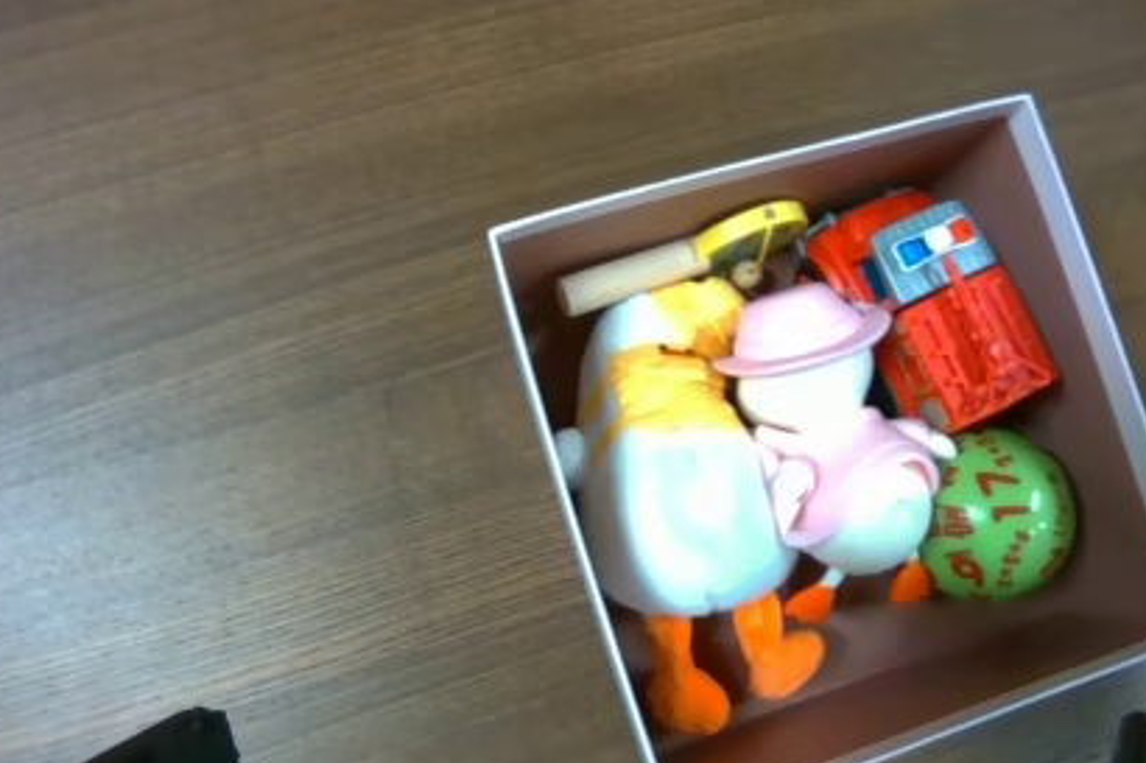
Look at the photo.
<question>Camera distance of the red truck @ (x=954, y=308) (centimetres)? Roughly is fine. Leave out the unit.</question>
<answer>32</answer>
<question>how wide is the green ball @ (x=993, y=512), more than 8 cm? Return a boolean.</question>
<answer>False</answer>
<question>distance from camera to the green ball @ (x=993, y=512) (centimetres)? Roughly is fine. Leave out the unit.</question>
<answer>32</answer>
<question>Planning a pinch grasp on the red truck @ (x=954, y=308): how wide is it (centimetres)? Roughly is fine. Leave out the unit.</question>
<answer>5</answer>
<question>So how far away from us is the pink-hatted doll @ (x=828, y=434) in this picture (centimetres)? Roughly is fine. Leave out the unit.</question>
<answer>31</answer>
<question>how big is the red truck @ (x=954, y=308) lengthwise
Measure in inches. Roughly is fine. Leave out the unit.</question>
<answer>4</answer>
